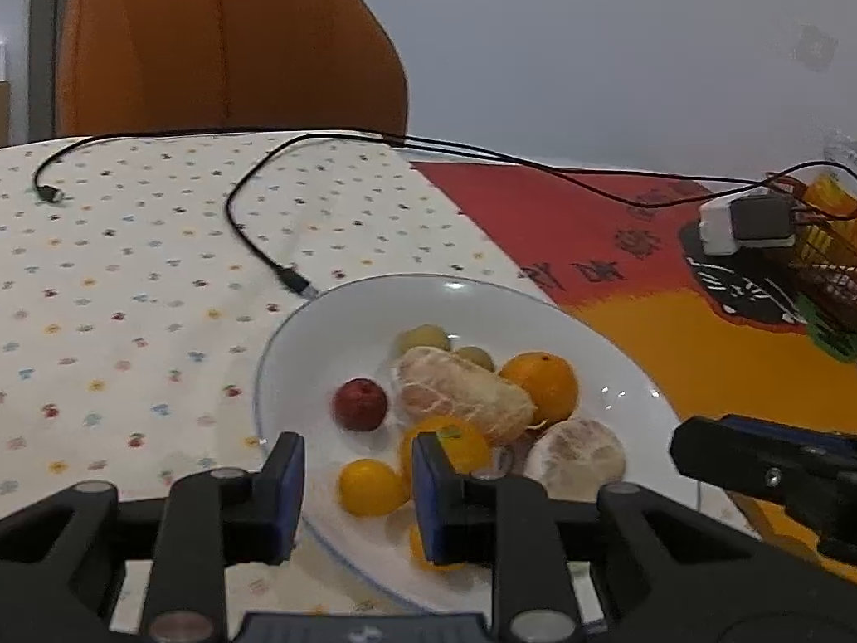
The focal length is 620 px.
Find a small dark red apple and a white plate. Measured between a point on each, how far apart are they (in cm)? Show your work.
Small dark red apple: pixel (357, 404), depth ≈ 27.6 cm
White plate: pixel (334, 340), depth ≈ 30.1 cm
Gap in the image plane ≈ 3.0 cm
Depth gap = 30.1 - 27.6 = 2.5 cm
Total distance = sqrt(gap in the image plane^2 + depth gap^2) = sqrt(3.0^2 + 2.5^2) = 3.9 cm
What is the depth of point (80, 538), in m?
0.074
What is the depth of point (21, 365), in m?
0.273
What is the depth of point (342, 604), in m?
0.215
